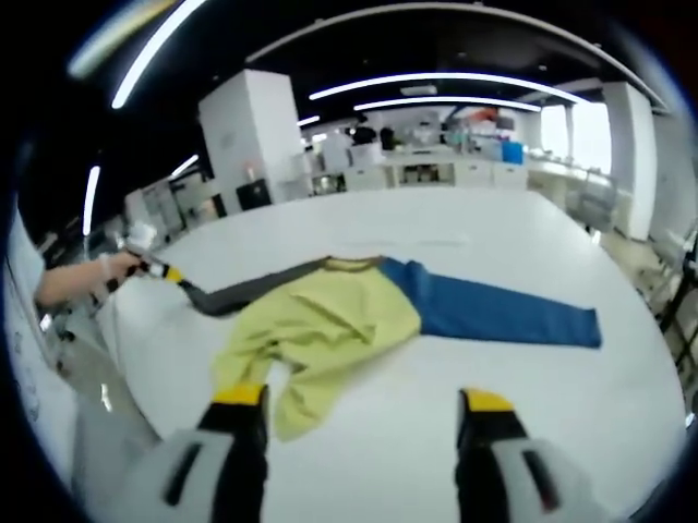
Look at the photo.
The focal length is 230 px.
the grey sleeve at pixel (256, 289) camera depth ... 18.6 in
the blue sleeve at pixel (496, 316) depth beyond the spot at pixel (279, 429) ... 3.1 in
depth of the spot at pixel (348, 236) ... 24.5 in
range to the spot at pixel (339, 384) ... 10.0 in
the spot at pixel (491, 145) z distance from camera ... 80.6 in
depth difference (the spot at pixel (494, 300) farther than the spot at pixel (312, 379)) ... 3.0 in
